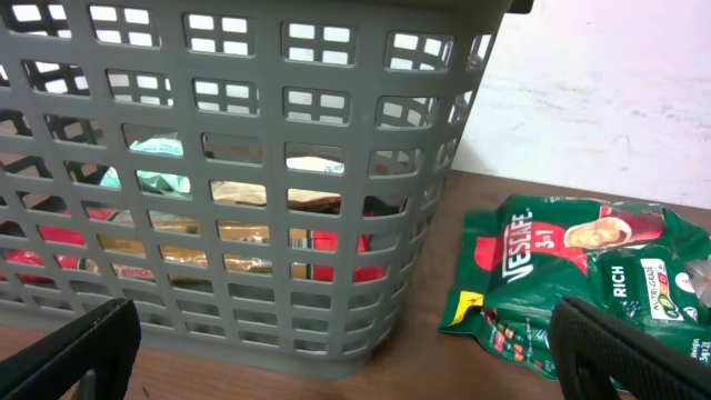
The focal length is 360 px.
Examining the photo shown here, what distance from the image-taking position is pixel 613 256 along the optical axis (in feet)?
0.888

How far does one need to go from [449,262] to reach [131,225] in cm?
30.8

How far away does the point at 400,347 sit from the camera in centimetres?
29.2

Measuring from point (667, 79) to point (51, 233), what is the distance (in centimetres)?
68.6

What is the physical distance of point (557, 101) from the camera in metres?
0.523

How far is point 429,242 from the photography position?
42.2cm

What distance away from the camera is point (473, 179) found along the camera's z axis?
58.3 cm

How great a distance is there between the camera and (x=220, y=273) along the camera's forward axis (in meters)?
0.196

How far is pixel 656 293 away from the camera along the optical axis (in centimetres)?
24.3

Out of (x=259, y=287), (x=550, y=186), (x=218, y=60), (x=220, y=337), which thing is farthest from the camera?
(x=550, y=186)

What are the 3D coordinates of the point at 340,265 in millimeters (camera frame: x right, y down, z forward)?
(-6, 34, 183)

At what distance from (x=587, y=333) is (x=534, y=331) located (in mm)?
218

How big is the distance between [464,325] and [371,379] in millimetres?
91

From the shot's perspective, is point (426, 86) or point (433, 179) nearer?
point (426, 86)

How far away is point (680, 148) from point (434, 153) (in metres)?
0.583

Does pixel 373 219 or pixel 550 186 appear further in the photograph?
pixel 550 186

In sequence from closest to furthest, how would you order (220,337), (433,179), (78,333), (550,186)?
(78,333), (433,179), (220,337), (550,186)

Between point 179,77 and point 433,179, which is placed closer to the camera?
point 179,77

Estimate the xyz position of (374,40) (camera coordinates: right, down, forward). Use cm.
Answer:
(0.8, -5.3, 12.0)

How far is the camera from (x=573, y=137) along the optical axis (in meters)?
0.546

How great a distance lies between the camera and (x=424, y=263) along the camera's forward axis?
388 millimetres

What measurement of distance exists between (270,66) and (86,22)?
6.7 cm

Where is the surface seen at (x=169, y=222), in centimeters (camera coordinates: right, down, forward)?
(-9.5, 1.3, 18.6)
